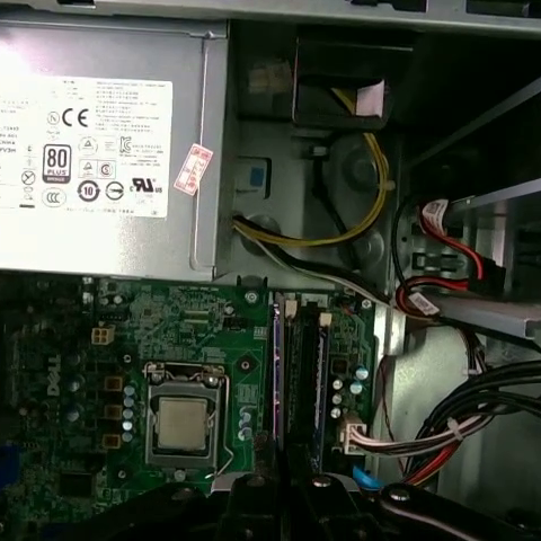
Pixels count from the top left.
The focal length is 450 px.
The silver power supply @ 52,148 appears at a camera distance of 0.14 metres.
The width across the square silver chip @ 183,424 works out to 0.03 metres.
The square silver chip @ 183,424 has a depth from the camera of 0.28 metres.
